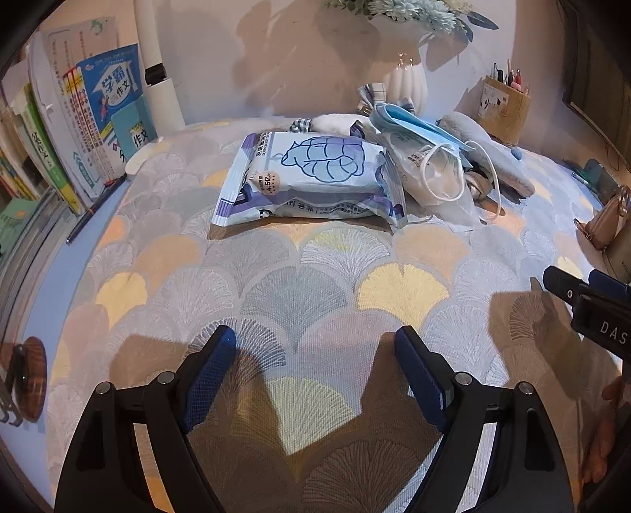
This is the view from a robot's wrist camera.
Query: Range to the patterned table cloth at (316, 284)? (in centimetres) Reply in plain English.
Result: 14.0 centimetres.
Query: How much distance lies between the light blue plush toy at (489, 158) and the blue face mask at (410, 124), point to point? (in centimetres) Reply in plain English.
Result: 8.6 centimetres
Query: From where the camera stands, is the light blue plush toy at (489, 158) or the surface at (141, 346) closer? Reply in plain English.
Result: The surface at (141, 346) is nearer.
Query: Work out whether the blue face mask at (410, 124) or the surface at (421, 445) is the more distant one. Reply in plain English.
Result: The blue face mask at (410, 124) is farther.
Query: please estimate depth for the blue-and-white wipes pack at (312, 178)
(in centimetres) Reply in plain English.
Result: About 14.1 centimetres from the camera.
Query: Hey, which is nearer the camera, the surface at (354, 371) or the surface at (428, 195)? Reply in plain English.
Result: The surface at (354, 371) sits closer.
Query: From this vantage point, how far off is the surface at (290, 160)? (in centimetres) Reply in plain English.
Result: I'd estimate 14.3 centimetres.
